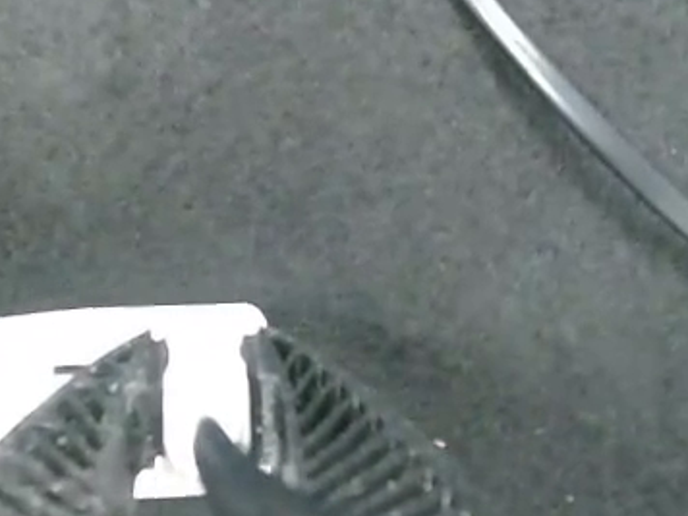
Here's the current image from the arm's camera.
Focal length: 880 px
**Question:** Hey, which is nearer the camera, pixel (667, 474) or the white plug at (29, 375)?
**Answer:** white plug at (29, 375)

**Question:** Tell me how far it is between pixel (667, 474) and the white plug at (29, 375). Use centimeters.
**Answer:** 11.1

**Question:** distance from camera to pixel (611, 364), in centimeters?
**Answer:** 16.1

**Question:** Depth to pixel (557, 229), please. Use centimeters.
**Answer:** 16.1

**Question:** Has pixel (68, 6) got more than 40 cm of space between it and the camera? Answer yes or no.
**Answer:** no

